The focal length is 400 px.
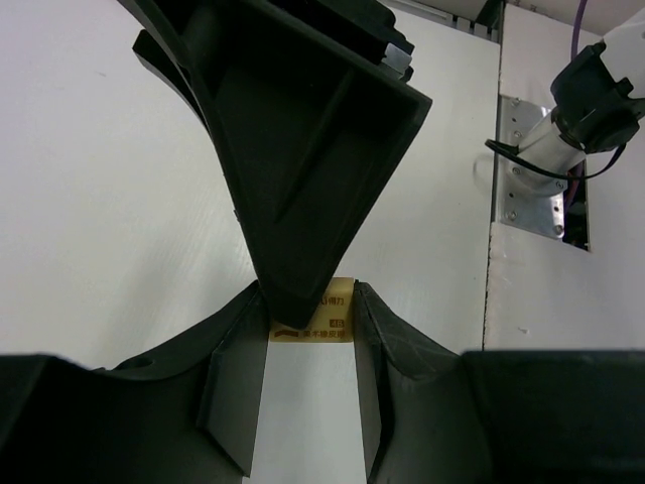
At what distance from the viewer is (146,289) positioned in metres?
0.368

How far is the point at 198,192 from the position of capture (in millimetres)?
415

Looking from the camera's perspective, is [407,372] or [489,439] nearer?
[489,439]

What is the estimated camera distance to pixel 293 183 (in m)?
0.119

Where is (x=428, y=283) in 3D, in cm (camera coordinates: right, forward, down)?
(11.0, 42.3, 4.4)

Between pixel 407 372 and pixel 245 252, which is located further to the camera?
pixel 245 252

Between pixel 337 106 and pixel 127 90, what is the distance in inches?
16.81

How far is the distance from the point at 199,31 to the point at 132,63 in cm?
43.6

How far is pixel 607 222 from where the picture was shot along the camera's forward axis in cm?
49.5

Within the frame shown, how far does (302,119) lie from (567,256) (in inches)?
17.98

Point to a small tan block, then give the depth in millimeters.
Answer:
[326, 321], 139 millimeters

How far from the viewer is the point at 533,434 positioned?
30mm

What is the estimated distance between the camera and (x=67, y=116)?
421mm

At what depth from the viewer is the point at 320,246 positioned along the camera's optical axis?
0.409 ft

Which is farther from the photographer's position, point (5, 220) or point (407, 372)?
point (5, 220)

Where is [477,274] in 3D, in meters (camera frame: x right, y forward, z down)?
(0.168, 0.437, 0.036)

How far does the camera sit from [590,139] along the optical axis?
1.279 feet

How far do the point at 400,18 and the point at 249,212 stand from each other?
1.888 ft
